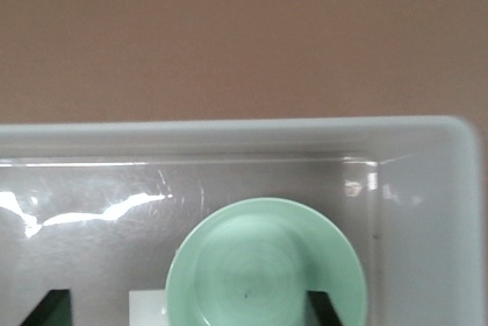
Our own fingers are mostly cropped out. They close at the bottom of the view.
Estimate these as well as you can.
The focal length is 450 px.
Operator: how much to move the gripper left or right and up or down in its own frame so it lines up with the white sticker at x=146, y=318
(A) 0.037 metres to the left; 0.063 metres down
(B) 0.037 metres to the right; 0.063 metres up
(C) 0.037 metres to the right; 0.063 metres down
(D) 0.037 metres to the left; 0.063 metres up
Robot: A
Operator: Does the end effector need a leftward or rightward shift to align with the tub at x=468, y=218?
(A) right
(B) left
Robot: A
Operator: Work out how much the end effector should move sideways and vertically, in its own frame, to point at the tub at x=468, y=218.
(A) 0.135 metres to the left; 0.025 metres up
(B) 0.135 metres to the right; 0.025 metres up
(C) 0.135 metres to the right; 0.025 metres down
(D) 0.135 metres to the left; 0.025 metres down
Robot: B
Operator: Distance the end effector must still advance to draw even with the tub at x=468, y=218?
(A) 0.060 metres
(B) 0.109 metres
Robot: A
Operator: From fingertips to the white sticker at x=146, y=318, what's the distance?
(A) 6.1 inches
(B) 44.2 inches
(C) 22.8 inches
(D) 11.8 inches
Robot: A
